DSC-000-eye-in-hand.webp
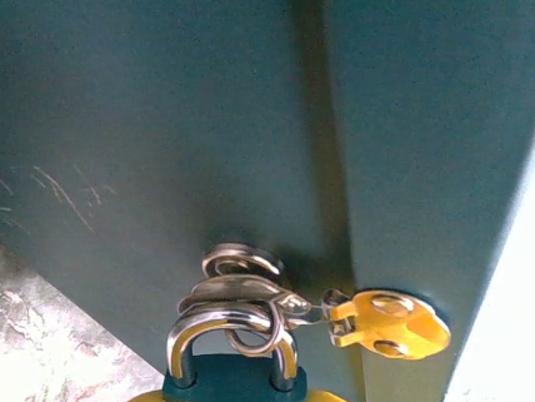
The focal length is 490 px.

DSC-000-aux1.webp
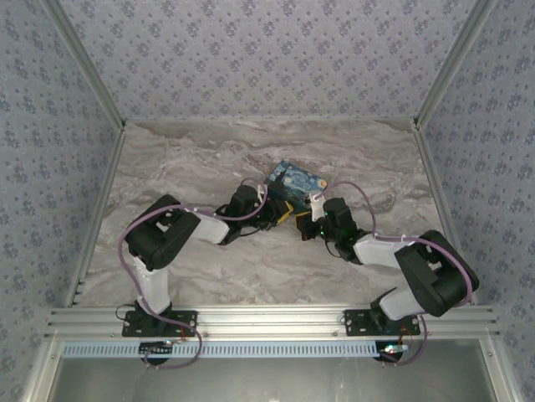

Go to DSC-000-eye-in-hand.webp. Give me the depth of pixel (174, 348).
about 0.083 m
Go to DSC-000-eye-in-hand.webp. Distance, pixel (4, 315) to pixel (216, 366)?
about 0.050 m
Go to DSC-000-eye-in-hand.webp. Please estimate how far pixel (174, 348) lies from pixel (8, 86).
about 0.049 m
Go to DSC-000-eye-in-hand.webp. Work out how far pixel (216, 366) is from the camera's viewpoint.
about 0.094 m
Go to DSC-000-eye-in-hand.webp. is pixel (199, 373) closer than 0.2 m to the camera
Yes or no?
yes
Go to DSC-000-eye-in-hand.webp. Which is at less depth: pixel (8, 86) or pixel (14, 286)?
pixel (8, 86)
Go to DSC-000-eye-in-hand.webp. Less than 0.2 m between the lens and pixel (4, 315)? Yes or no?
yes
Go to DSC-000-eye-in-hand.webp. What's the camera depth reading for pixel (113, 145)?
about 0.067 m
